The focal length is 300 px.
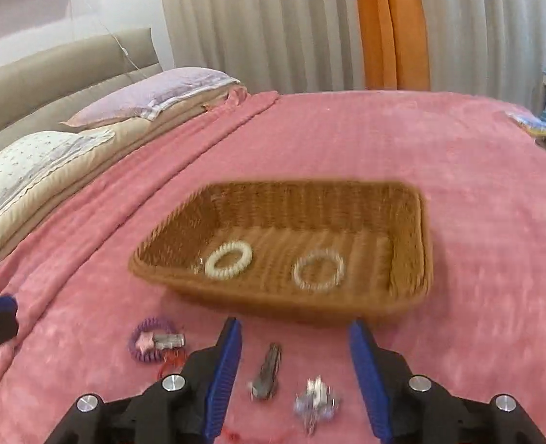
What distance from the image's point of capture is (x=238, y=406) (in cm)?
19.9

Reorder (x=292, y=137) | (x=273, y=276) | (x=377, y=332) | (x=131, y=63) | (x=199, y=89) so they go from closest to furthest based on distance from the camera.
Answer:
(x=377, y=332), (x=273, y=276), (x=292, y=137), (x=199, y=89), (x=131, y=63)

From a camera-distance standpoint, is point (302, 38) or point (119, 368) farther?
point (302, 38)

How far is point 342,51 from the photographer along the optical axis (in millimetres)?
1664

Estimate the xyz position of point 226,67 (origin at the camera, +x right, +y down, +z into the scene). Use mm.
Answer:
(-357, -1141, 1981)

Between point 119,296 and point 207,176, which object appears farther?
point 207,176

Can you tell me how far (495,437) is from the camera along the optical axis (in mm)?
43

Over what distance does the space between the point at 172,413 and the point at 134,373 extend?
22.8 cm

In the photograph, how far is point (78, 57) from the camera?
107.4 centimetres

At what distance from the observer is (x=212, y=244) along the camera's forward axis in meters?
0.387

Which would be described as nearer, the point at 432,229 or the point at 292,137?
the point at 432,229

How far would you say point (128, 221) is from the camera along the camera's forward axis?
0.515 m

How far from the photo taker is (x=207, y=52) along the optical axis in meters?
1.957

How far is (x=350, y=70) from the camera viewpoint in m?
1.722

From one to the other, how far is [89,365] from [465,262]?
426 millimetres

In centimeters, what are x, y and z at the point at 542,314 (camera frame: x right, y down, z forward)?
(26.0, 8.1, 19.0)

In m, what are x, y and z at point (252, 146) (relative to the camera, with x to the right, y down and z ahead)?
(-0.053, -0.186, 0.727)

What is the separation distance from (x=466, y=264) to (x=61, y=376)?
0.467 m

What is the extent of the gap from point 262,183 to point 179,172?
0.361 metres

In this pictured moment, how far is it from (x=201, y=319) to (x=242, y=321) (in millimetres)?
45

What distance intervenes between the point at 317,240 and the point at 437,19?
1.905 meters

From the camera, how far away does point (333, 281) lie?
0.890 ft

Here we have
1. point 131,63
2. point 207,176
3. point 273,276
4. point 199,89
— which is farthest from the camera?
point 131,63
